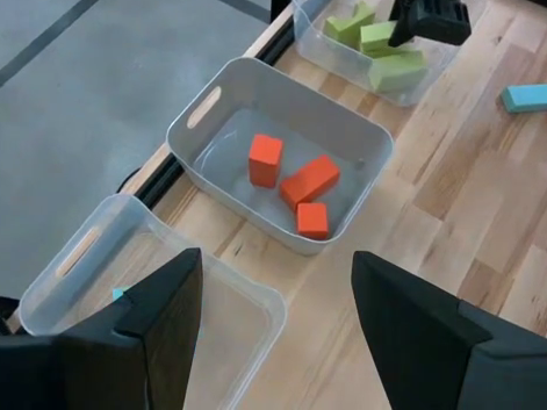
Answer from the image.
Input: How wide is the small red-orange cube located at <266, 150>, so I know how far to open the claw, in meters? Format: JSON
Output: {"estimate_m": 0.032}
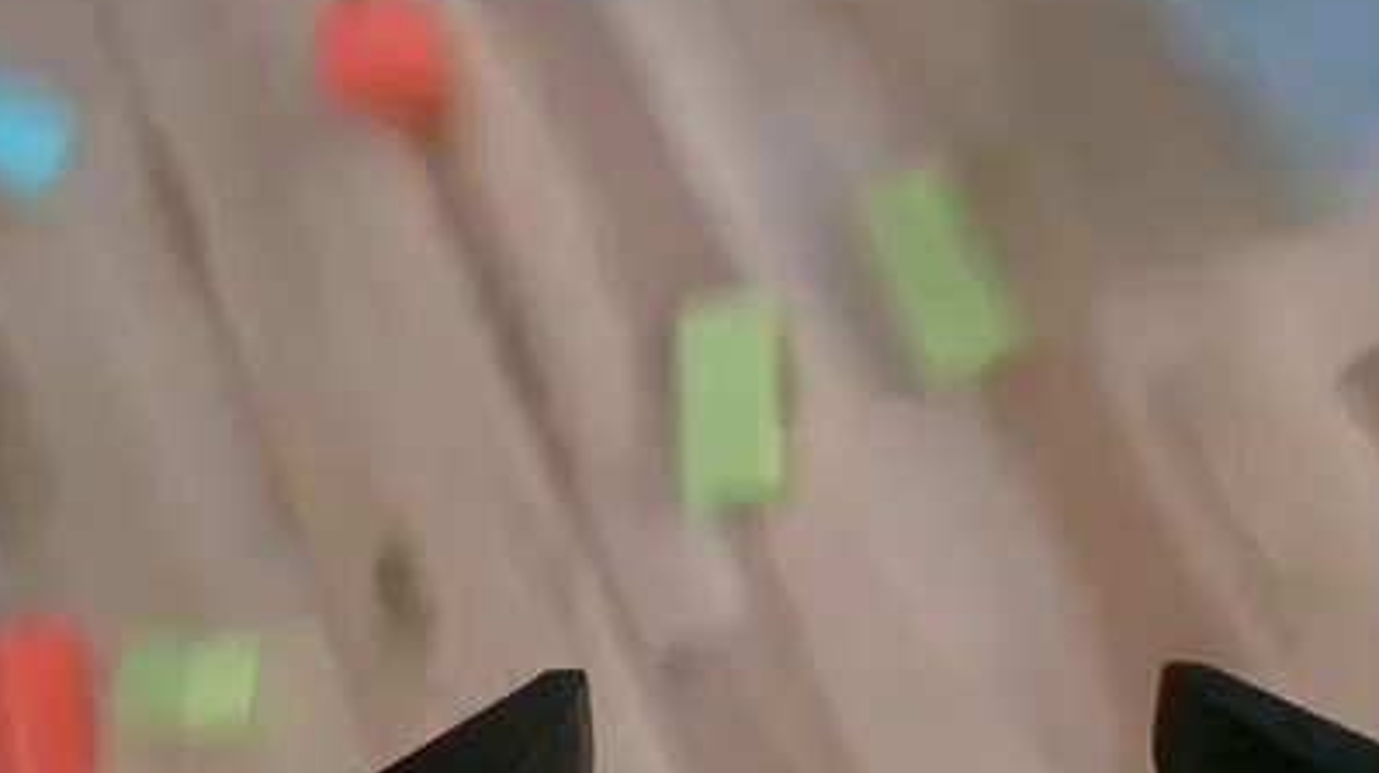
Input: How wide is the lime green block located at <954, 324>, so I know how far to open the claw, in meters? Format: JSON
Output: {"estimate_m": 0.033}
